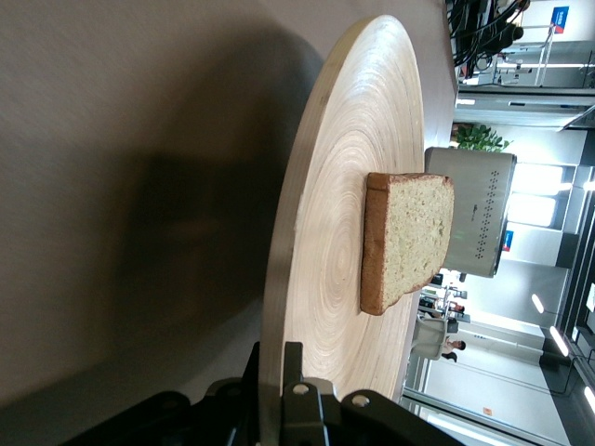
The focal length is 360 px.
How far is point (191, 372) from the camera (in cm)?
17.1
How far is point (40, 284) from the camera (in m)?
0.105
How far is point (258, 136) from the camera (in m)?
0.192
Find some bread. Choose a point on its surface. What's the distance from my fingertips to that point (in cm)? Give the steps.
Where the fingertips would meet: at (277, 363), depth ≈ 16.4 cm
Bread: at (407, 217), depth ≈ 28.8 cm
Forward = object depth − fingertip depth = 28.8 − 16.4 = 12.4 cm
Right of the fingertips ≈ 9.6 cm
Down from the fingertips ≈ -7.0 cm
Distance = √(forward² + right² + down²) = √(12.4² + 9.6² + (-7.0)²) = 17.2 cm
